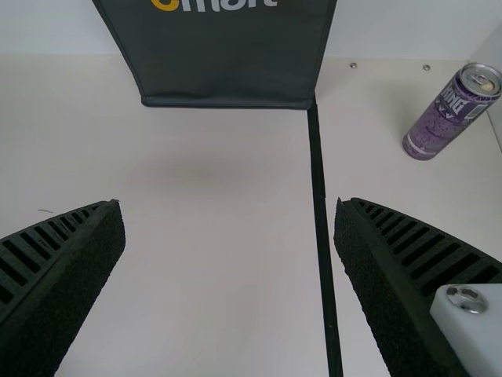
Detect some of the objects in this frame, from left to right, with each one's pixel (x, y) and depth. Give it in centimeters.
dark gray bag: [220, 53]; 44.4 cm
purple soda can: [473, 89]; 36.7 cm

